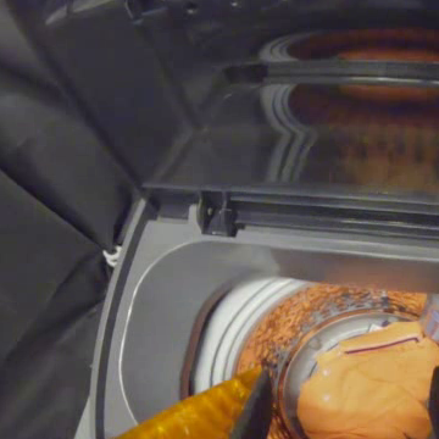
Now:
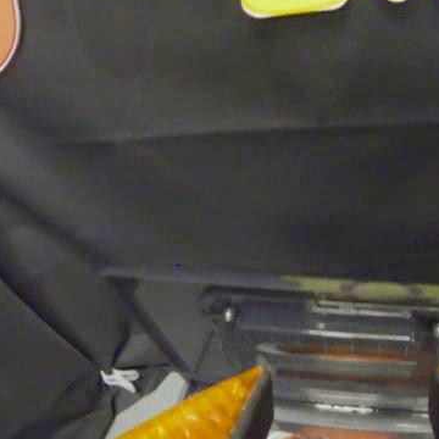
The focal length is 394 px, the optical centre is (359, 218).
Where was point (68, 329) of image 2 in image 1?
[65, 206]
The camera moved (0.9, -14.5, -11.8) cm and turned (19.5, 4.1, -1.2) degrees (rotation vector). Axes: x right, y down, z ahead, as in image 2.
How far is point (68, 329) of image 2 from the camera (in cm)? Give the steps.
Match in image 1: (65, 206)
Lens distortion: too large to triangulate
Depth ≈ 79.3 cm
